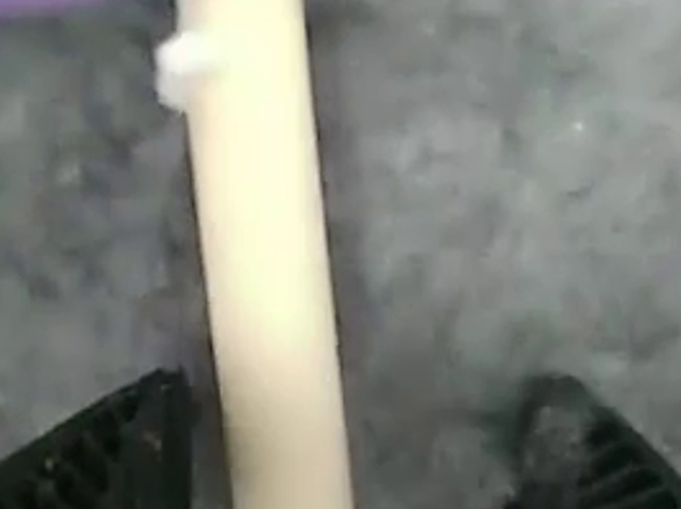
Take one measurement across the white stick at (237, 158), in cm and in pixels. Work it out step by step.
Physical size ≈ 1.2 cm
Endpoints: (193, 163), (315, 151)
Size in pixels = √((315 − 193)² + (163 − 151)²) = 123 px
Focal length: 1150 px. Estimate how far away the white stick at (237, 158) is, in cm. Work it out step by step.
Depth = focal length × physical size ÷ size in pixels = 1150 × 1.2 ÷ 123 = 11.2 cm
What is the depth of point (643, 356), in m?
0.120
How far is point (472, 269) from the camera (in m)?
0.120
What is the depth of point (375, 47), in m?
0.118
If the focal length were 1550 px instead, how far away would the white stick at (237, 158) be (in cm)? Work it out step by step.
Depth = focal length × physical size ÷ size in pixels = 1550 × 1.2 ÷ 123 = 15.1 cm
